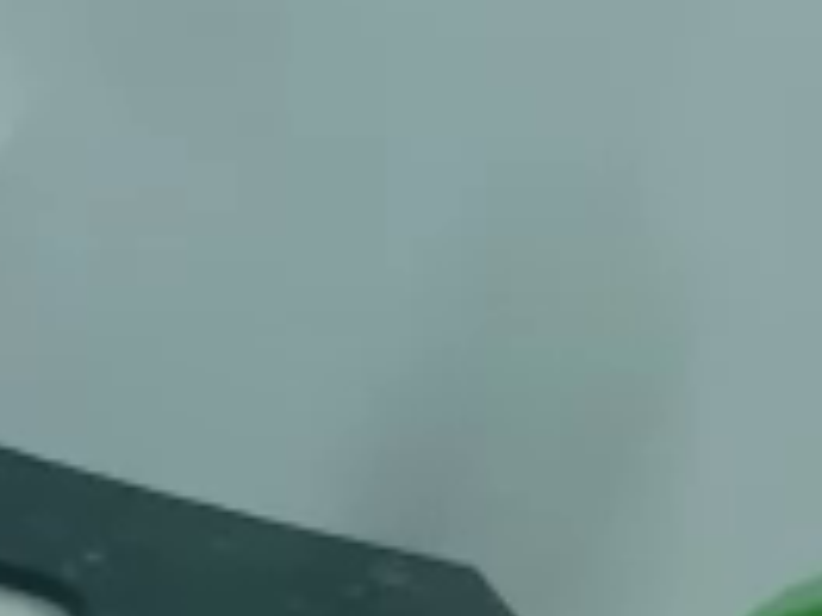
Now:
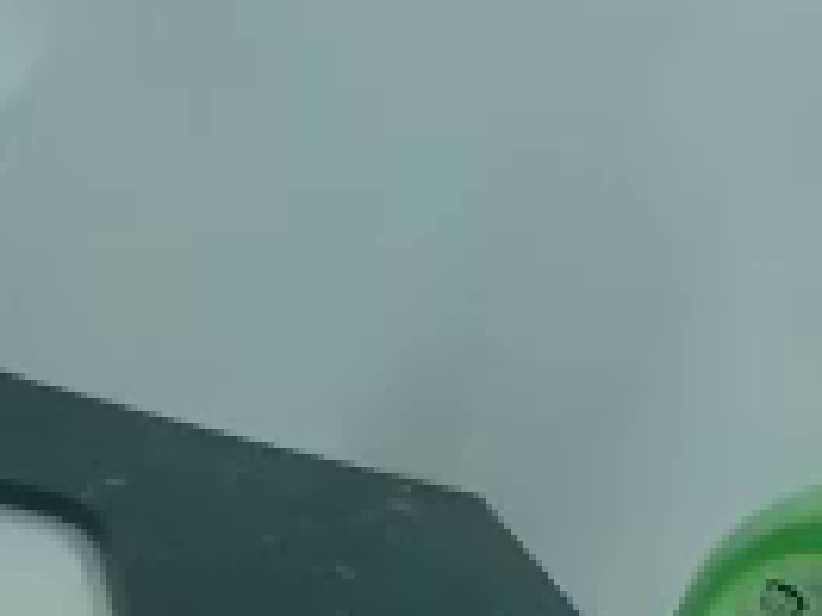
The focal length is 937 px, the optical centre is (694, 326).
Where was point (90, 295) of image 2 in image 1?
[73, 362]
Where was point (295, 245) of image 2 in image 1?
[285, 312]
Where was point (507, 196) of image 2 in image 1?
[501, 261]
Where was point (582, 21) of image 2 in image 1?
[577, 84]
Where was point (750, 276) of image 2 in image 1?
[748, 340]
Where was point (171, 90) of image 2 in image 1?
[158, 153]
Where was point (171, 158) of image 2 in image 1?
[157, 223]
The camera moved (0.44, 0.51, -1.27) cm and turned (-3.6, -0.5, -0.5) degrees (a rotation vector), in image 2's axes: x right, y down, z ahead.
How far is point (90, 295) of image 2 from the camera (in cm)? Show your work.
Match in image 1: (73, 362)
Lens distortion: too large to triangulate
Estimated depth ≈ 46.4 cm
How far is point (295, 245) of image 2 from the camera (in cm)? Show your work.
Match in image 1: (285, 312)
Lens distortion: too large to triangulate
Estimated depth ≈ 53.1 cm
